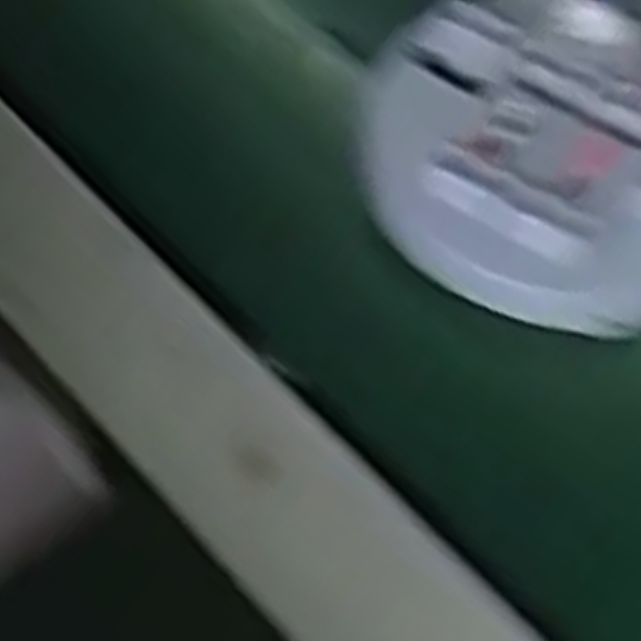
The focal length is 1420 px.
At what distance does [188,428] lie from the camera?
1.066 ft

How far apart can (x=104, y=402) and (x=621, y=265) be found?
0.13m

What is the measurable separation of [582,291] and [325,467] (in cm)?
7.6

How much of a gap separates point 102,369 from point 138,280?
0.094 feet

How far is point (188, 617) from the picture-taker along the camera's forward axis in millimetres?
304

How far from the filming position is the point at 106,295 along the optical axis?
0.35 meters

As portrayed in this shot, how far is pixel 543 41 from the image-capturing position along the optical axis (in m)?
0.37

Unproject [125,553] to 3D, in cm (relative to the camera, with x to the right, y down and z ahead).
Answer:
(-4.3, 5.1, 31.3)

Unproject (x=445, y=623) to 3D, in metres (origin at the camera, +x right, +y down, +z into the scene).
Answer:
(0.026, 0.064, 0.297)

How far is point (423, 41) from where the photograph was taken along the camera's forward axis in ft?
1.25

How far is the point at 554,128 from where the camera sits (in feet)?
1.20

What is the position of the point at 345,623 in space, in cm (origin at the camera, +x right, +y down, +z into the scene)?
(0.5, 6.3, 29.6)

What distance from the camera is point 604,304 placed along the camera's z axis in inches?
13.42

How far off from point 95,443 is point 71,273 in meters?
0.04

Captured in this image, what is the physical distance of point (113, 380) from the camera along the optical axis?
0.33 meters

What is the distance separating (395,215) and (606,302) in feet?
0.19

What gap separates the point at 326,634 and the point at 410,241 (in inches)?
4.23

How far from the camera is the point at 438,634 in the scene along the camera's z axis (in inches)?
11.63
